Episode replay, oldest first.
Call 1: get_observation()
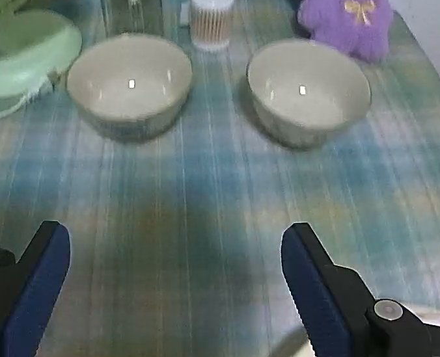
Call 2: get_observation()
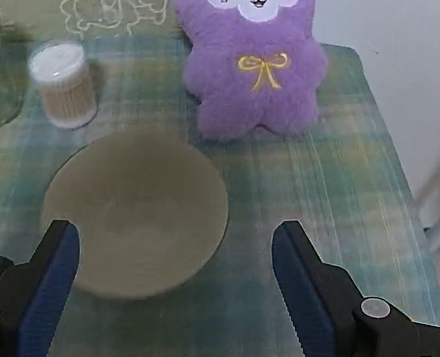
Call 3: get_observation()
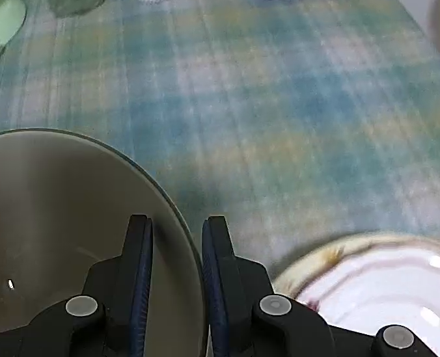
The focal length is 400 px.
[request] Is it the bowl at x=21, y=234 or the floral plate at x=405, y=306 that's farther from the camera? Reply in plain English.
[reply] Of the bowl at x=21, y=234 and the floral plate at x=405, y=306, the more remote from the camera is the floral plate.
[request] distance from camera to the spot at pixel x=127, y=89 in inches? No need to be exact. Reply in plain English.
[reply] The distance between the lens and the spot at pixel x=127, y=89 is 15 inches.
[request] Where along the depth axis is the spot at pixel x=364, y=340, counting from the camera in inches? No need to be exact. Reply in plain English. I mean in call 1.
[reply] The distance from the camera to the spot at pixel x=364, y=340 is 3 inches.
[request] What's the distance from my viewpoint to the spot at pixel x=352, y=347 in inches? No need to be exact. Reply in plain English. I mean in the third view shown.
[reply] The distance from the camera to the spot at pixel x=352, y=347 is 3 inches.
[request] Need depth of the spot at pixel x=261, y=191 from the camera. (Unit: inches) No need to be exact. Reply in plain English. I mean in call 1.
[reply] The depth of the spot at pixel x=261, y=191 is 15 inches.
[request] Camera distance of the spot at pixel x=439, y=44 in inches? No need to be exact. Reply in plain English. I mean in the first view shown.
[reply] From the lens, the spot at pixel x=439, y=44 is about 27 inches away.
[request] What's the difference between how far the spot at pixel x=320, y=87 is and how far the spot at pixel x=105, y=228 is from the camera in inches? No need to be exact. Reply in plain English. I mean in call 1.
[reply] Behind the spot at pixel x=105, y=228, at a greater camera distance, sits the spot at pixel x=320, y=87, by 3 inches.
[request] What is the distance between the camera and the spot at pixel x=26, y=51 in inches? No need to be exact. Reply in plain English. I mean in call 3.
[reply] The estimated depth of the spot at pixel x=26, y=51 from the camera is 16 inches.
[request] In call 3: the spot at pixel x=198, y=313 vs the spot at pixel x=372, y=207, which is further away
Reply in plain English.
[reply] Between the spot at pixel x=198, y=313 and the spot at pixel x=372, y=207, the more distant from the lens is the spot at pixel x=372, y=207.
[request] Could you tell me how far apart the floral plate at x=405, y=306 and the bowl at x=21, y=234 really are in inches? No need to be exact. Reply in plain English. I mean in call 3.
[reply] The real-world distance between the floral plate at x=405, y=306 and the bowl at x=21, y=234 is approximately 9 inches.
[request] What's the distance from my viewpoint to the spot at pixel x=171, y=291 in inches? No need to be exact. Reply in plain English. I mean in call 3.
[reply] The spot at pixel x=171, y=291 sits 4 inches from the camera.
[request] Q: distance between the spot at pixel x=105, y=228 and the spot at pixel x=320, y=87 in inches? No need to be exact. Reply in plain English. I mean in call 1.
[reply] The estimated distance from the spot at pixel x=320, y=87 to the spot at pixel x=105, y=228 is 10 inches.
